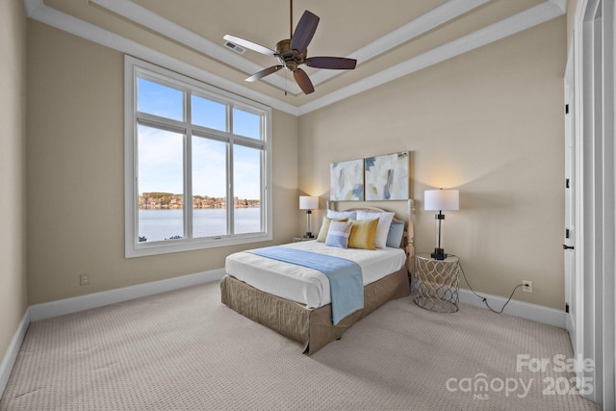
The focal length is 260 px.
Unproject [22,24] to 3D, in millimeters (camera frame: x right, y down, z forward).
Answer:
(-2667, -1691, 2387)

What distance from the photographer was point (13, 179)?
2.13 metres

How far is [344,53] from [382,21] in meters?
0.71

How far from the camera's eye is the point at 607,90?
1348 mm

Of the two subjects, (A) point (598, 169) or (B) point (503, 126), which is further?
(B) point (503, 126)

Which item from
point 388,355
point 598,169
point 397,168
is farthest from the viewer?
point 397,168

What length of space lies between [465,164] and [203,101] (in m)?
3.84

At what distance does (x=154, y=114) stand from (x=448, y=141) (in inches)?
154

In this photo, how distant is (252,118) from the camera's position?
470cm

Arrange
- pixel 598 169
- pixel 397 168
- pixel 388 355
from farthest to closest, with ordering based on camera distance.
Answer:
1. pixel 397 168
2. pixel 388 355
3. pixel 598 169

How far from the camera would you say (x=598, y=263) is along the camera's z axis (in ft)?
4.80

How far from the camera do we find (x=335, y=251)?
3.15m

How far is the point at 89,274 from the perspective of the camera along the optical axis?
2922mm

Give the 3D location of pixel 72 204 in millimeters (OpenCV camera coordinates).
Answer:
(-2598, -11, 2820)

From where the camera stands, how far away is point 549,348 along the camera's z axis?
2.09 m

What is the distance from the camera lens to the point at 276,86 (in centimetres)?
430

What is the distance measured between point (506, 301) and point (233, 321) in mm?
2937

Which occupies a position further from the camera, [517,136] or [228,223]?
[228,223]

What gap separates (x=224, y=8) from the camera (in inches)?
108

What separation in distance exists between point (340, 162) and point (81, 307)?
13.0 feet

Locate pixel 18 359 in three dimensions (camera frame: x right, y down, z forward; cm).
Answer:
(-222, 118, 196)

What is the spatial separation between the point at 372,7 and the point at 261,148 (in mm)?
2768

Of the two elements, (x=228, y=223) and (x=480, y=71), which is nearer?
(x=480, y=71)
